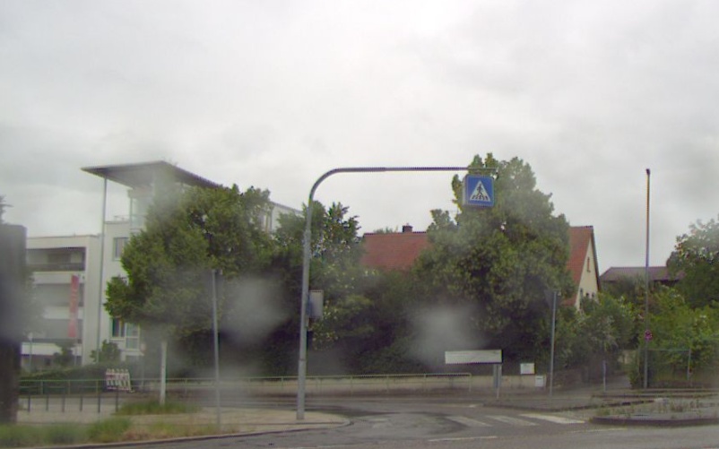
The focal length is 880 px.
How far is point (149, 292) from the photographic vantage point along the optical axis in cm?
2718

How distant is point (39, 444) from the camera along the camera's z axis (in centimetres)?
1284

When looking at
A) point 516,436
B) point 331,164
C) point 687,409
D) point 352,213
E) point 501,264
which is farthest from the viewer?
point 352,213

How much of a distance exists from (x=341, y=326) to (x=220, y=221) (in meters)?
9.02

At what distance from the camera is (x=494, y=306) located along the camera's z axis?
139 feet

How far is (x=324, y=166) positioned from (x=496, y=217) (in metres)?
26.0

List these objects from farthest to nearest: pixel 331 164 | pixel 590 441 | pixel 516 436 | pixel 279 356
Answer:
1. pixel 279 356
2. pixel 331 164
3. pixel 516 436
4. pixel 590 441

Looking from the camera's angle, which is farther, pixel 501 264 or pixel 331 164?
pixel 501 264

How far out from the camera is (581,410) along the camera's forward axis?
19457 mm

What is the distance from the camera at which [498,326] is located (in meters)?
44.4

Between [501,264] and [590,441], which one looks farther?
[501,264]

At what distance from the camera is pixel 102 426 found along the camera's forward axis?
45.8 feet

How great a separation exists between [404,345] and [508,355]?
565cm

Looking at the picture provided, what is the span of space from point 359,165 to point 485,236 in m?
19.6

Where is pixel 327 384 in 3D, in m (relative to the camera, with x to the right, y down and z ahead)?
(-1.71, 8.24, 46.73)

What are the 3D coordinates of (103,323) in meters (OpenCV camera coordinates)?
(-21.35, 7.99, 74.88)

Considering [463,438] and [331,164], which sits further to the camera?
[331,164]

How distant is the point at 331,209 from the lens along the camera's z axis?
68.2m

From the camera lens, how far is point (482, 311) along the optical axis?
140 feet

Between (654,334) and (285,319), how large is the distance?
19.7 meters

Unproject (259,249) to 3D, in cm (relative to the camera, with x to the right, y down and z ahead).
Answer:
(-536, 137, 4857)

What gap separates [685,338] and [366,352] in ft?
54.1

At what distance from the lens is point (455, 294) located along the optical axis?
44.5 meters
